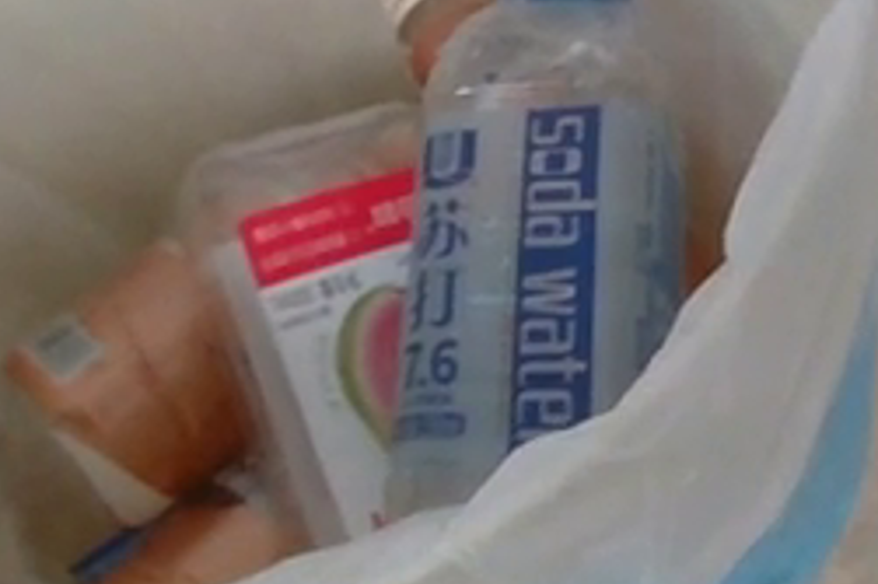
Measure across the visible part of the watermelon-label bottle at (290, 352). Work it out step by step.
True span: about 9.3 cm
Endpoints: (281, 513), (304, 126)
Span in pixels = sqrt((304 - 281)^2 + (513 - 126)^2) = 388 px
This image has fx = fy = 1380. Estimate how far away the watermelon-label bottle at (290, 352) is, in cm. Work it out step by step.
Depth = focal length * true span / span in pixels = 1380 * 9.3 / 388 = 33.1 cm
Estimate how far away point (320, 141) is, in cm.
33.3
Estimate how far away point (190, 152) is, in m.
0.444
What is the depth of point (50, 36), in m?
0.385
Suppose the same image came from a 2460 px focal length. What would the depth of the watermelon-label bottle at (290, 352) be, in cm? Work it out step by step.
Depth = focal length * true span / span in pixels = 2460 * 9.3 / 388 = 59.0 cm
